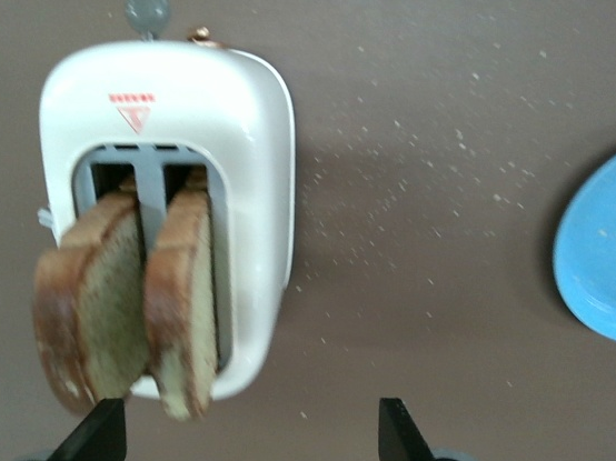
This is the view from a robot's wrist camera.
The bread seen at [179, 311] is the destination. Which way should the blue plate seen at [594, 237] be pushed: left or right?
left
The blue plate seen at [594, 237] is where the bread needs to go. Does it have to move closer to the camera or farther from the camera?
farther
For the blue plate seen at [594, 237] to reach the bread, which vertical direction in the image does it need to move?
down
